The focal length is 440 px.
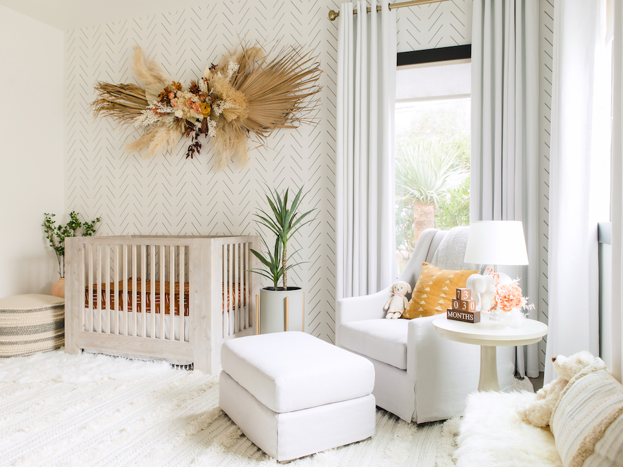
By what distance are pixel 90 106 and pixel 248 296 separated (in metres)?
2.19

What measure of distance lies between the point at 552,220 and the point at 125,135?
317cm

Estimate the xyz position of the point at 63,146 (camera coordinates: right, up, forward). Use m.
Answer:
(-2.15, 0.75, 3.78)

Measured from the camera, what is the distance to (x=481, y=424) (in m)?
1.16

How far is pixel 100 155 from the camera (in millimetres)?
3673

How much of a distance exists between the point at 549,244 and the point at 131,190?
3.05m

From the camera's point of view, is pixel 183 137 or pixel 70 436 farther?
pixel 183 137

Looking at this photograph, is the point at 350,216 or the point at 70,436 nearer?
the point at 70,436

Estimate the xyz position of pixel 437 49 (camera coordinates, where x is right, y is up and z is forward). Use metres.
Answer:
(0.80, 1.16, 2.75)

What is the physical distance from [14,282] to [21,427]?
1893 millimetres

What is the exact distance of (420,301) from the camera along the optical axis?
7.24ft

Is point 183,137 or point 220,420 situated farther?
point 183,137

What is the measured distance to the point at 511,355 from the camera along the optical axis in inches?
83.9

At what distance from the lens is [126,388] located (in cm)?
230

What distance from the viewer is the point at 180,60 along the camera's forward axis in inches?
134

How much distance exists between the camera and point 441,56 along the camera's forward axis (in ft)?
9.01

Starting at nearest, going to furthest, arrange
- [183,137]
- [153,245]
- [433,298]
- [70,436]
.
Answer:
[70,436]
[433,298]
[153,245]
[183,137]

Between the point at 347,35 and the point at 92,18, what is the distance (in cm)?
218

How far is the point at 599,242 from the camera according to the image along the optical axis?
1.82 meters

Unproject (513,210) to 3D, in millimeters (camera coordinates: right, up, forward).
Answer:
(1173, 134, 2524)

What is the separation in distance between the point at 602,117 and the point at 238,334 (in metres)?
2.30

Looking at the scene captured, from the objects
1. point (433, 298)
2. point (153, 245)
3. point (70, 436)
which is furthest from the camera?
point (153, 245)

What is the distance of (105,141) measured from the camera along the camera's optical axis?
365 cm
